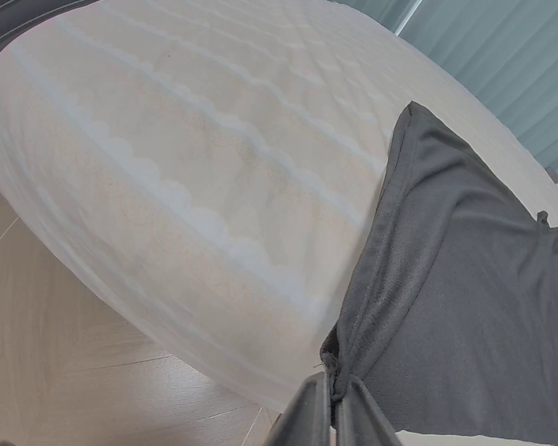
[request] Tell me how far into the scene the surface at (291, 371) sits, measured from the camera. (in millimeters) Number only.
[reply] 130
[request] Tell me how far into the scene the surface at (309, 48) sits, measured from the camera. (in millimeters) Number only.
[reply] 341
[request] Tell me how far into the scene the surface at (293, 111) sits, measured from the camera. (in millimeters) Number only.
[reply] 221
[request] Tell me how far into the scene the surface at (309, 218) sits, measured from the camera. (in millimeters) Number only.
[reply] 156
[request] Tell me how far into the scene the surface at (368, 168) sits, measured from the camera. (in millimeters) Number only.
[reply] 206
[request] Tell me how far into the scene the surface at (431, 360) sits, measured from the camera. (in millimeters) Number only.
[reply] 123
[request] does the camera sit more than 600 mm from the surface at (524, 94)
Reply YES or NO.
[reply] YES
[request] Give me the direct distance from the surface at (431, 360) to the surface at (368, 168). (in millimeters) Number only.
[reply] 170
